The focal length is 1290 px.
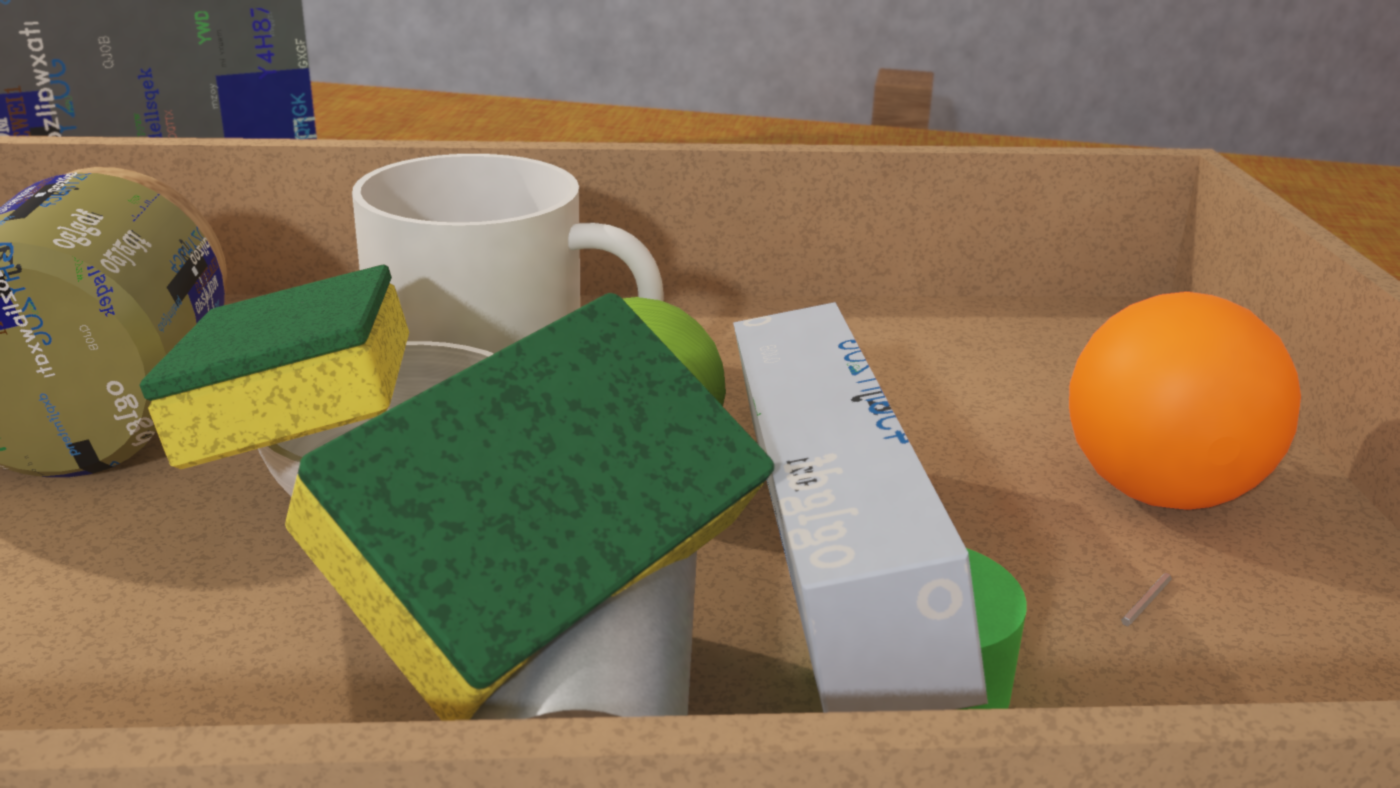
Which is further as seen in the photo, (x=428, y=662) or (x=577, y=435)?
(x=577, y=435)

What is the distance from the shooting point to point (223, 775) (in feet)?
0.788

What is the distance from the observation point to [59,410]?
442 mm

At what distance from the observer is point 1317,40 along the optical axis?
3347 millimetres

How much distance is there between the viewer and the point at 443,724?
0.822ft

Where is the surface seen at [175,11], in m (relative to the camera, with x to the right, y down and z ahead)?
(-0.283, -0.206, 0.697)

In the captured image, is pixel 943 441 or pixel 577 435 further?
pixel 943 441

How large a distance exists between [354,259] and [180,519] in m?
0.197

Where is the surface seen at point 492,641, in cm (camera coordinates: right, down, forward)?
(-4.5, 5.4, 28.2)

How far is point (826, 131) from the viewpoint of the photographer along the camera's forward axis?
35.28 inches

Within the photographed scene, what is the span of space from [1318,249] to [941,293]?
0.580 feet

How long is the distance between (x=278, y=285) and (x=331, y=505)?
0.350 m

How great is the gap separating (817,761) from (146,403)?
29.6 centimetres

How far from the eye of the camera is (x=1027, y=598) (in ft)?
1.359

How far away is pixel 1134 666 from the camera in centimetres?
38.6

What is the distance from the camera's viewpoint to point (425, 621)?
0.921 feet
